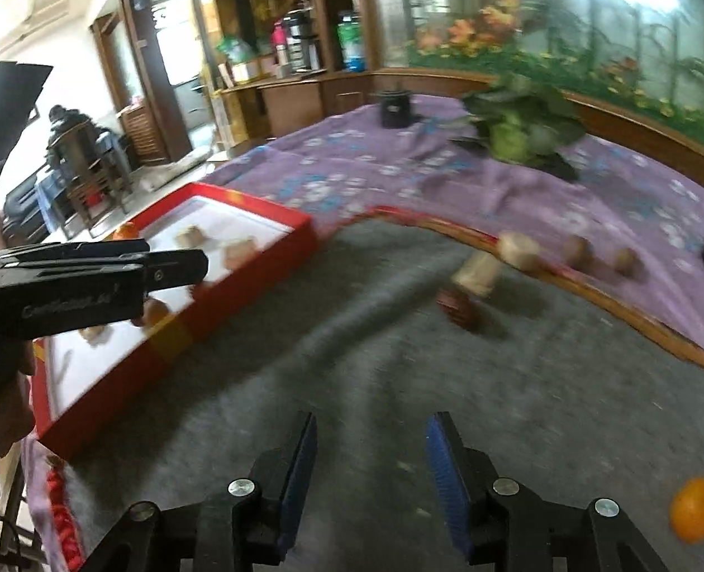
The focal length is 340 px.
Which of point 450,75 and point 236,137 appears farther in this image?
point 236,137

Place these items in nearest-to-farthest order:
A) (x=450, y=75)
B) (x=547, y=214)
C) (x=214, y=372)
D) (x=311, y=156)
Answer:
(x=214, y=372) → (x=547, y=214) → (x=311, y=156) → (x=450, y=75)

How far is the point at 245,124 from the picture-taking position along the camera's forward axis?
6.578 feet

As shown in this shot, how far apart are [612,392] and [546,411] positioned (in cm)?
4.8

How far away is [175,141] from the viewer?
3.16 m

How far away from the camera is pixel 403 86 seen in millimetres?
1288

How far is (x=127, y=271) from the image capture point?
0.10m

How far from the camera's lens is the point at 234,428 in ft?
0.55

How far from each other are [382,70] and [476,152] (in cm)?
119.7

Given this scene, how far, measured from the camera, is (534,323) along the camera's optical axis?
0.635ft

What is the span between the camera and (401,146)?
0.45 metres

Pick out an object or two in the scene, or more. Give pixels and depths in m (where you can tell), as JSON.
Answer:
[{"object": "dark red fruit", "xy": [457, 304], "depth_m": 0.200}, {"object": "orange", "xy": [698, 508]}, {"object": "tray", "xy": [230, 296], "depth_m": 0.227}, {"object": "grey mat", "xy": [420, 363], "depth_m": 0.186}]

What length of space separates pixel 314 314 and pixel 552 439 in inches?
6.36

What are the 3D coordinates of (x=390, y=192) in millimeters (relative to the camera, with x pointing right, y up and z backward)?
(38, 96, -343)

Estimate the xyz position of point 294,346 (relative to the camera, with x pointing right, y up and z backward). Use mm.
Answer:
(-35, -36, -206)

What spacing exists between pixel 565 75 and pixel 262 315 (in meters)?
1.32

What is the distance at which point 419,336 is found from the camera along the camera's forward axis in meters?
0.20

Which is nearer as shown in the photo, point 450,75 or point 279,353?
point 279,353
